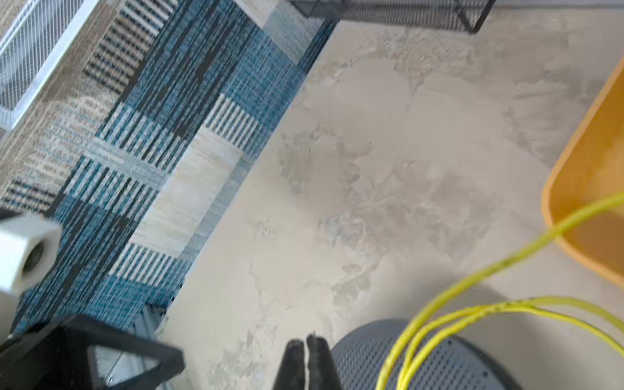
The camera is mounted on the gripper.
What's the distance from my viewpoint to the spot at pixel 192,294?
63.7 centimeters
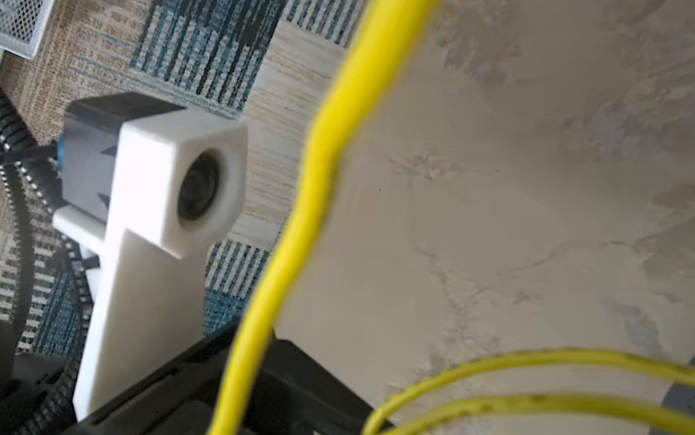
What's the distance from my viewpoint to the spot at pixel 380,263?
54.1 centimeters
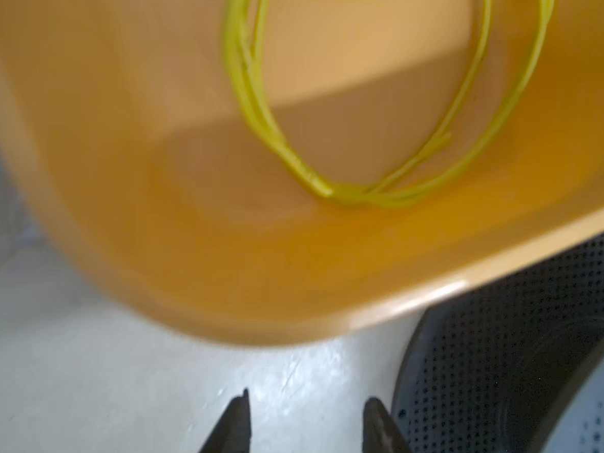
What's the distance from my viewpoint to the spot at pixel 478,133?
14.4 centimeters
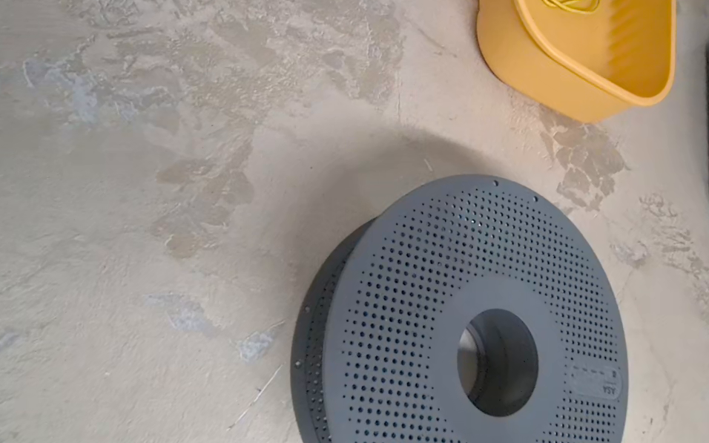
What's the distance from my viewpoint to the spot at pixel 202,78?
31.4 centimeters
